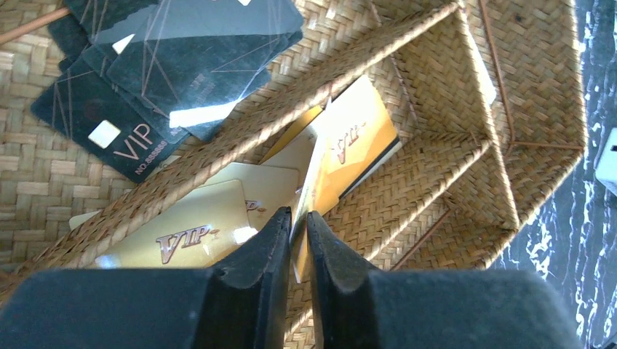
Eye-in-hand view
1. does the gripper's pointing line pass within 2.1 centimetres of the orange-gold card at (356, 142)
nope
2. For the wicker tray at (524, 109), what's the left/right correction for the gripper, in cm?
19.9 centimetres to the right
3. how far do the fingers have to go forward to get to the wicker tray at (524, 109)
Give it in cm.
14.1 centimetres
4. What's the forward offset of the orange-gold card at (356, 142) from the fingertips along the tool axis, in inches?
2.9 inches
